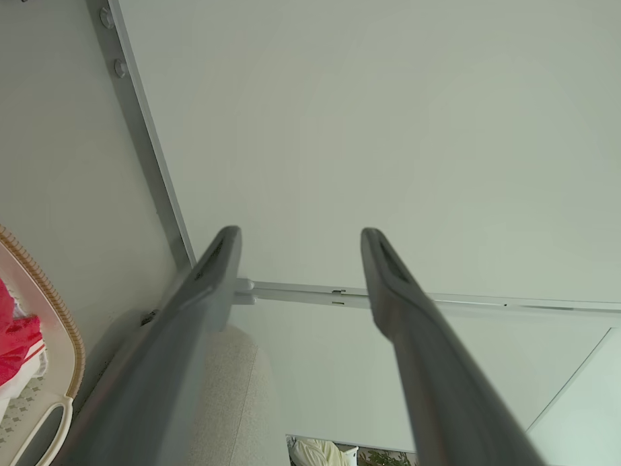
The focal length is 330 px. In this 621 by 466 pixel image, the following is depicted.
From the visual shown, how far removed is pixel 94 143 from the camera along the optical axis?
1.984ft

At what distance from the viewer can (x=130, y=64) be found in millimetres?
594

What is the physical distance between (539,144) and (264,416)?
0.733 metres

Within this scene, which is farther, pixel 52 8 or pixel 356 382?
pixel 356 382

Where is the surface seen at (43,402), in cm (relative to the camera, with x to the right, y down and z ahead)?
(-34.0, 21.7, 39.4)

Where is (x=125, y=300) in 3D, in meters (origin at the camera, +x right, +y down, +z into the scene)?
(-0.423, 0.154, 0.733)

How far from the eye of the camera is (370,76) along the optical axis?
570 millimetres

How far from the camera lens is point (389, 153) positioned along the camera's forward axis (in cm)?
65.6

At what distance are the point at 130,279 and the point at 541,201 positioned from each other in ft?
2.972

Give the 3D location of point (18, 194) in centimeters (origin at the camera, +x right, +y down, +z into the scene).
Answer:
(-44.3, -5.8, 46.0)

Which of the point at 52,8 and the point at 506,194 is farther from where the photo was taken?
the point at 506,194

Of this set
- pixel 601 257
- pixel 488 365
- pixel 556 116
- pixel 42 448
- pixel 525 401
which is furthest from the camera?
pixel 525 401

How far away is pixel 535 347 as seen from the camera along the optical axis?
95.3 cm

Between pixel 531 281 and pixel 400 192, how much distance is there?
0.416 m

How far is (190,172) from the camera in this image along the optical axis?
73.2 centimetres

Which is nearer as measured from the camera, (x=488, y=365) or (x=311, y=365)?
(x=488, y=365)

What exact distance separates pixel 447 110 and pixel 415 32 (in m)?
0.147

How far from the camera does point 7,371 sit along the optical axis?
0.327 meters

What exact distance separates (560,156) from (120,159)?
0.880 m

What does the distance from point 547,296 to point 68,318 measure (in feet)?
3.308

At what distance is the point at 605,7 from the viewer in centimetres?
46.4

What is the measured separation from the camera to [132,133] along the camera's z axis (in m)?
0.715

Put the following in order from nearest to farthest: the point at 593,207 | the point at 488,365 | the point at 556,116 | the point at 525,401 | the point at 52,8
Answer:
the point at 52,8 → the point at 556,116 → the point at 593,207 → the point at 488,365 → the point at 525,401
